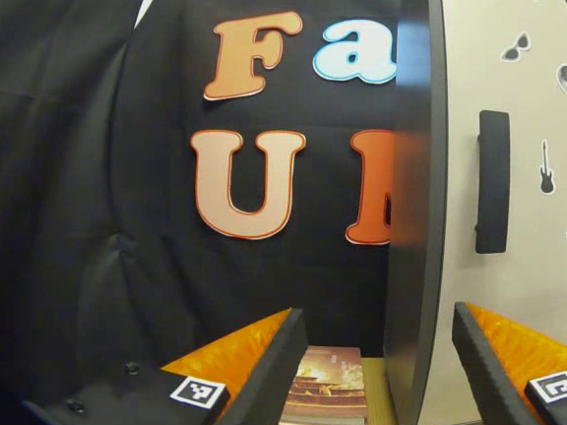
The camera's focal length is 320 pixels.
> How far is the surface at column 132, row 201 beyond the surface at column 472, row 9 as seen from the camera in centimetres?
63 centimeters
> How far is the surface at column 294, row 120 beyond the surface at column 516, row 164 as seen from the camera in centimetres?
49 centimeters
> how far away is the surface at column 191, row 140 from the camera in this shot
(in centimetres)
81 centimeters
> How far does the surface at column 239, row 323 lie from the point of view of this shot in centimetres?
84 centimeters
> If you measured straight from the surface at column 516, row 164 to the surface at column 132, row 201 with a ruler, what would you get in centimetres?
93 centimeters
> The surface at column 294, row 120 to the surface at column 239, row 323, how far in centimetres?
63 centimeters
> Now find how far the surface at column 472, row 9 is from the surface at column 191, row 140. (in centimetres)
74 centimeters
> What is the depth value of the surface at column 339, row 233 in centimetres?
73 centimeters
